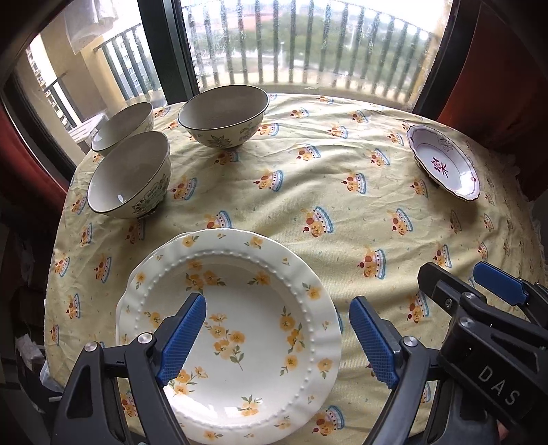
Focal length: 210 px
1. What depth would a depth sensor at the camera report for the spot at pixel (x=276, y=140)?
11.8 in
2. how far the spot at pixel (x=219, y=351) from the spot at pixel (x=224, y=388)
1.5 in
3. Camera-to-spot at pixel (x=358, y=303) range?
4.1 in
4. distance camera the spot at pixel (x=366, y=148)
11.7 in
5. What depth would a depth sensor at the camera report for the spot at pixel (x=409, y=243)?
9.2 in
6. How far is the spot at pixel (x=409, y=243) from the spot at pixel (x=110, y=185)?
16.0 in
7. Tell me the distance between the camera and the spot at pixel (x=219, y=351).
6.9 in
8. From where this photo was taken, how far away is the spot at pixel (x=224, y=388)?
6.2 in
